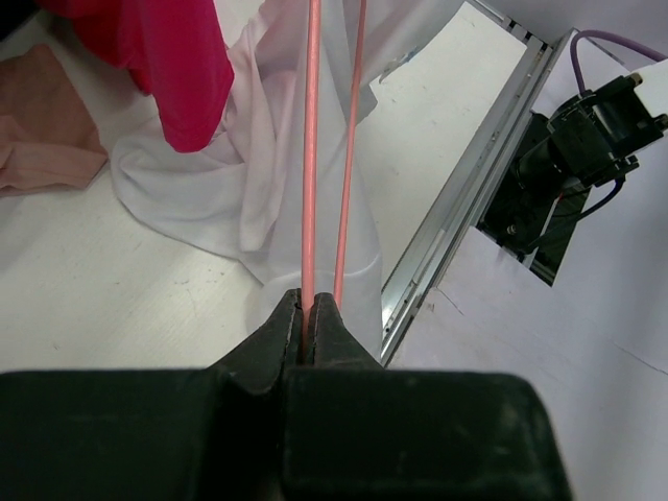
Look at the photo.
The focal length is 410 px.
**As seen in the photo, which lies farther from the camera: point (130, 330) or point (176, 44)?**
point (130, 330)

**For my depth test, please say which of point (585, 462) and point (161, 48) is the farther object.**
point (585, 462)

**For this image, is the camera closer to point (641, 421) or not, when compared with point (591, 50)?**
yes

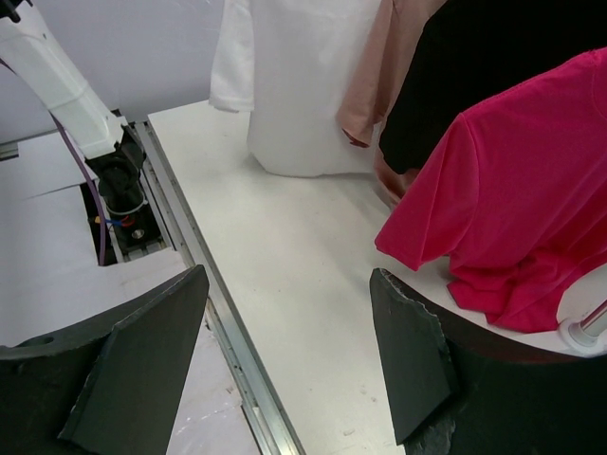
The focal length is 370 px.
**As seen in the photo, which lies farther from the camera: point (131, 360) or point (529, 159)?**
point (529, 159)

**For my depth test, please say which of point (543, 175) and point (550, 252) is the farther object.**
point (550, 252)

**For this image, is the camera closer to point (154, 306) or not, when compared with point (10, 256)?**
yes

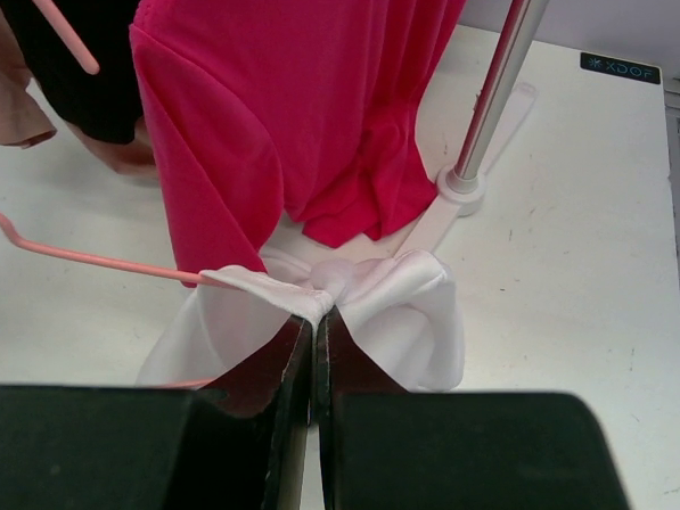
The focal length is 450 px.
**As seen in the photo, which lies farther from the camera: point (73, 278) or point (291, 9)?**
point (73, 278)

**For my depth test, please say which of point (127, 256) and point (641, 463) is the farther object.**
point (127, 256)

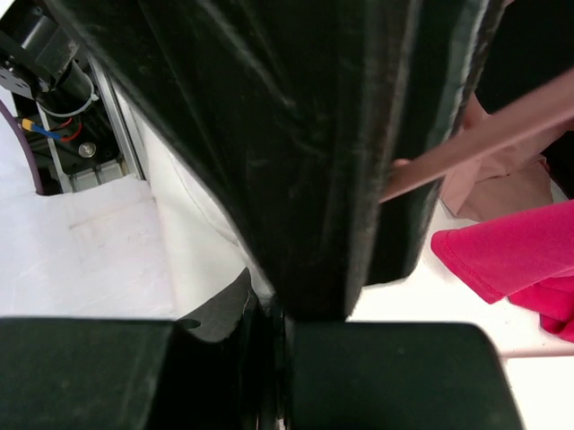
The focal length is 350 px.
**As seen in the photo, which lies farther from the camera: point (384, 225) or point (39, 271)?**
point (39, 271)

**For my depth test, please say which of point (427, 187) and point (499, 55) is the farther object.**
point (499, 55)

